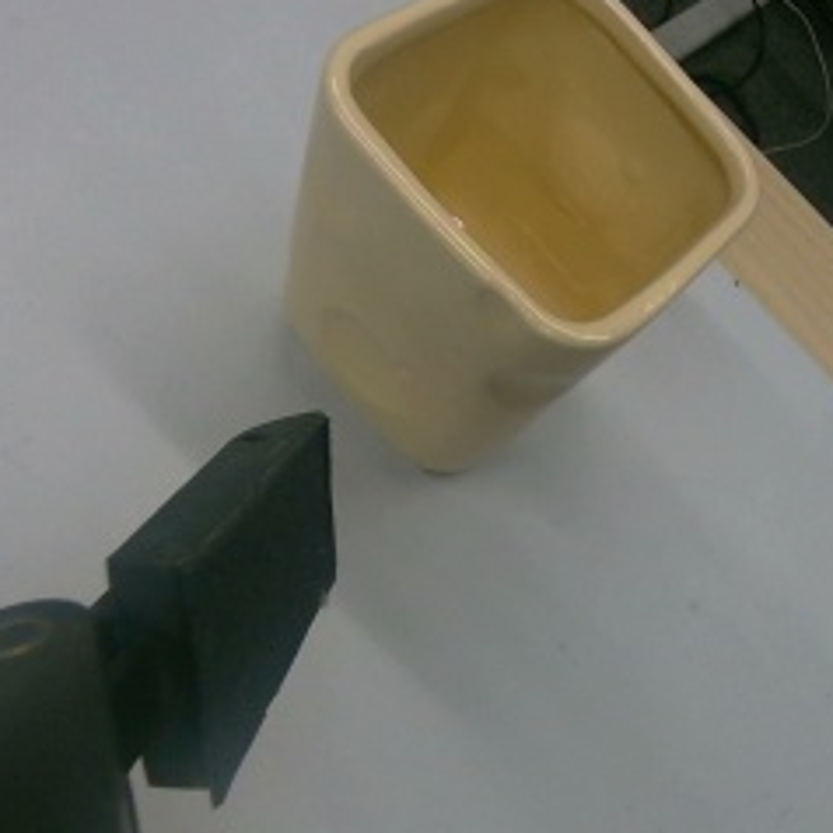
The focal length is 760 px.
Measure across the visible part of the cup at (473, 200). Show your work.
Actual span ≈ 11.8 cm
Endpoints: (313, 347), (651, 38)
Span in pixels = sqrt((651 - 313)^2 + (347 - 38)^2) = 458 px
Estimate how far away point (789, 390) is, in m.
0.308
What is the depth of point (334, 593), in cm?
21.9
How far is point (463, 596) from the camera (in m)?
0.232
